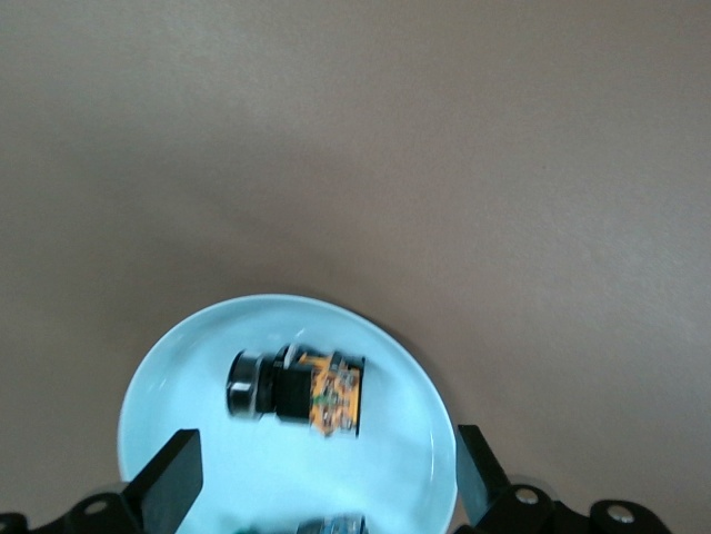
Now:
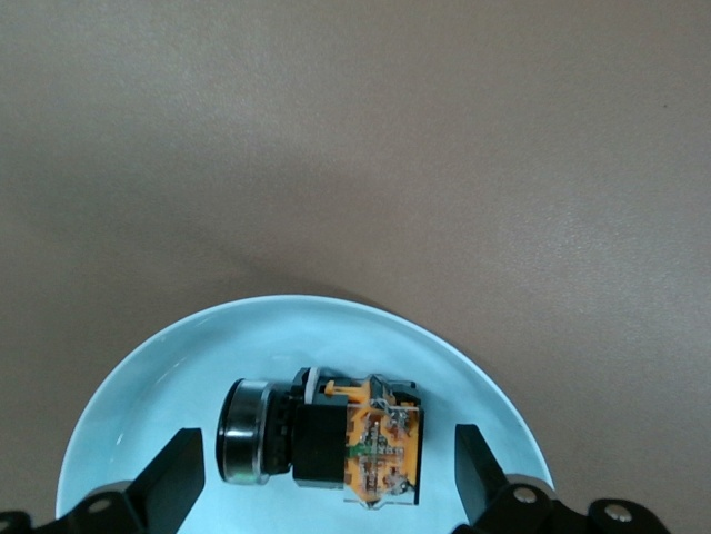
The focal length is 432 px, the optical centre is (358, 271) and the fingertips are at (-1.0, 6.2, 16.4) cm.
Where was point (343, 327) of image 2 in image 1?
[315, 316]
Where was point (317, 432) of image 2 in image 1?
[292, 388]
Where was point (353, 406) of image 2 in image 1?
[317, 370]
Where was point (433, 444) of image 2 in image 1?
[374, 398]
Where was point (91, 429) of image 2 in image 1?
[141, 384]
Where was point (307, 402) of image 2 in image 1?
[285, 368]
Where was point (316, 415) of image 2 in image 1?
[290, 377]
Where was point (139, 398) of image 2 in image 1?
[173, 362]
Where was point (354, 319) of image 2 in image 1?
[322, 311]
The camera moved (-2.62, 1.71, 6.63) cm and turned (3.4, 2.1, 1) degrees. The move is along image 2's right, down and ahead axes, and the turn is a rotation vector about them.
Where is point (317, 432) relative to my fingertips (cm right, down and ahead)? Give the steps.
Match in image 1: (292, 388)
Lens distortion: small
Without the rotation = (292, 388) rotated by (-3.4, -2.1, -1) degrees = (277, 418)
Disparity in x = 277 - 317 = -40 px
Pixels from centre = 277 - 358 = -81 px
Depth = (focal length × move right - pixels from centre × move ahead) / disparity = (432 × (-2.62) - (-81) × 6.63) / (-40) = (-1131.84 - (-537.03)) / (-40) = -594.81 / (-40) = 14.9 cm
Right of the camera = (x - centre x) × depth / focal length = (317 - 358) × 14.9 / 432 = -1.4 cm
Down from the camera = (y - centre y) × depth / focal length = (432 - 271) × 14.9 / 432 = 5.6 cm
Offset = (right, down, depth) - fingertips = (-1.4, 5.6, 14.9) - (-1.0, 6.2, 16.4) = (-0.4, -0.6, -1.5) cm
If I closed now, would that point be between the fingertips? yes
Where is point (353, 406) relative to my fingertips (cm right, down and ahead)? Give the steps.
Match in image 1: (317, 370)
Lens distortion: small
Without the rotation = (317, 370) rotated by (-3.4, -2.1, -1) degrees = (302, 399)
Disparity in x = 302 - 353 = -51 px
Pixels from centre = 302 - 358 = -56 px
Depth = (focal length × move right - pixels from centre × move ahead) / disparity = (432 × (-2.62) - (-56) × 6.63) / (-51) = (-1131.84 - (-371.28)) / (-51) = -760.56 / (-51) = 14.9 cm
Right of the camera = (x - centre x) × depth / focal length = (353 - 358) × 14.9 / 432 = -0.2 cm
Down from the camera = (y - centre y) × depth / focal length = (406 - 271) × 14.9 / 432 = 4.7 cm
Offset = (right, down, depth) - fingertips = (-0.2, 4.7, 14.9) - (-1.0, 6.2, 16.4) = (0.8, -1.5, -1.5) cm
If I closed now, would that point be between the fingertips? maybe
